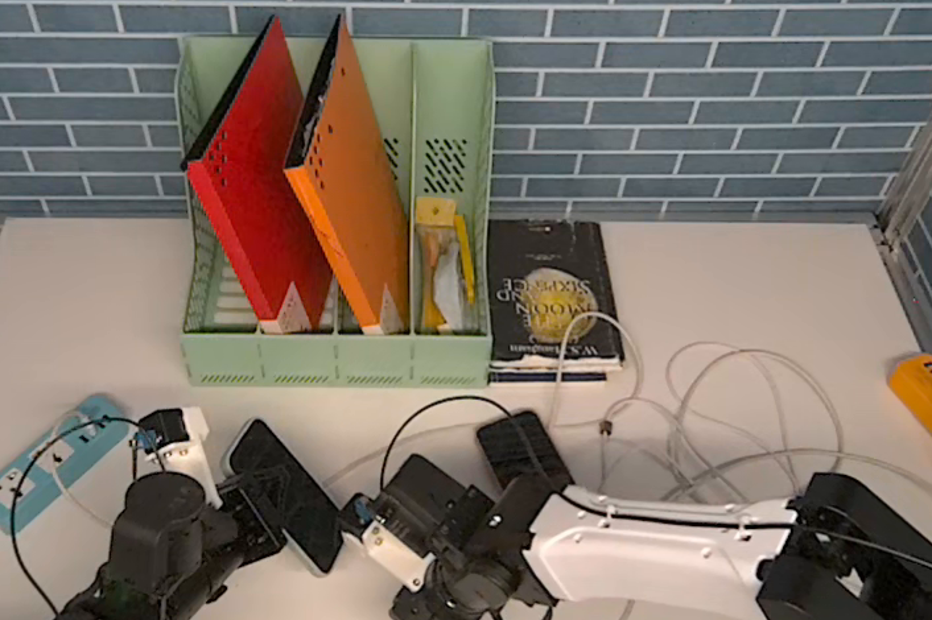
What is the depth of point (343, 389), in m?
1.063
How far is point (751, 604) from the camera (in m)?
0.494
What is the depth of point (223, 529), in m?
0.774
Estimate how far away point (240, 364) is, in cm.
104.5
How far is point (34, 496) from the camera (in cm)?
95.6
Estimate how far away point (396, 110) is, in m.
1.096
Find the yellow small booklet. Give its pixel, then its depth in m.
(448, 253), 1.150 m
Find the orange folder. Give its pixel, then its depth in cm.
(337, 166), 89.2 cm
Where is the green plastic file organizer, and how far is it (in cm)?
(431, 103), 109.0 cm
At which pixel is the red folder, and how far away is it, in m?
(236, 162), 0.885 m
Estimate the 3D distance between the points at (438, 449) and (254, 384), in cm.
21.7
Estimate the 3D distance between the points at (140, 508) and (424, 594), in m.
0.260
